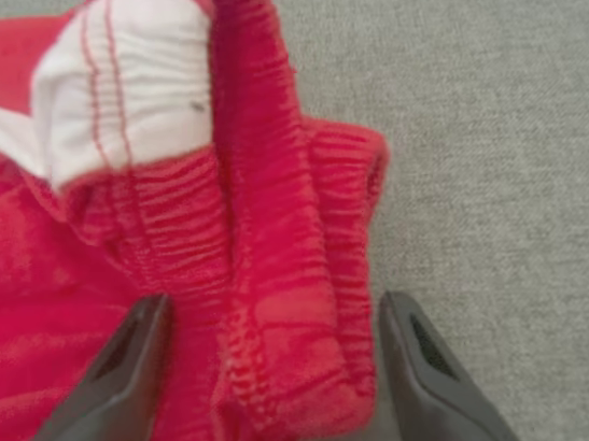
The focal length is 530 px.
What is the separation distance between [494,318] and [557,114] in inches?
2.11

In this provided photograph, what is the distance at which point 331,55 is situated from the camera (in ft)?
0.461

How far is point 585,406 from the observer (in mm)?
84

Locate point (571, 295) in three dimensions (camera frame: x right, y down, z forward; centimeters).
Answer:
(5.1, 1.4, 9.5)

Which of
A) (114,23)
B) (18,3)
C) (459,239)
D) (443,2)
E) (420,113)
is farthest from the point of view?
(18,3)

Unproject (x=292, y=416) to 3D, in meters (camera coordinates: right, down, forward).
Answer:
(0.000, 0.030, 0.076)

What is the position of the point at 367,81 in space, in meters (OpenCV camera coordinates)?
(0.018, -0.033, 0.133)

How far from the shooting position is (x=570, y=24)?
0.138 m

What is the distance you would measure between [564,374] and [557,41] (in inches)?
3.39

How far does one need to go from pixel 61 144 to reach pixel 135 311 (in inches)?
1.21

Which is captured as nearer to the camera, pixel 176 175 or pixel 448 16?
pixel 176 175

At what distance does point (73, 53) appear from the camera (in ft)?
0.267

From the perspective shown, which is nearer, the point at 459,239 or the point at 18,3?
the point at 459,239

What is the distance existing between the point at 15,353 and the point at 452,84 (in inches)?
4.35

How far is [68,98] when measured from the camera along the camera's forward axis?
81 mm

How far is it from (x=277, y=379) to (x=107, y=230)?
0.128ft

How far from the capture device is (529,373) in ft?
0.288

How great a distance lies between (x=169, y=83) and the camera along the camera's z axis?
83mm

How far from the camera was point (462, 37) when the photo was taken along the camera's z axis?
13.9 cm

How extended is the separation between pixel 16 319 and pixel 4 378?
0.037ft

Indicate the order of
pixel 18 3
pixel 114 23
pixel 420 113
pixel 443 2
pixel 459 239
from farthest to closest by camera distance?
1. pixel 18 3
2. pixel 443 2
3. pixel 420 113
4. pixel 459 239
5. pixel 114 23

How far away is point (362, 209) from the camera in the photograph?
9.7cm

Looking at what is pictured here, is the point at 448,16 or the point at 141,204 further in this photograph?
the point at 448,16
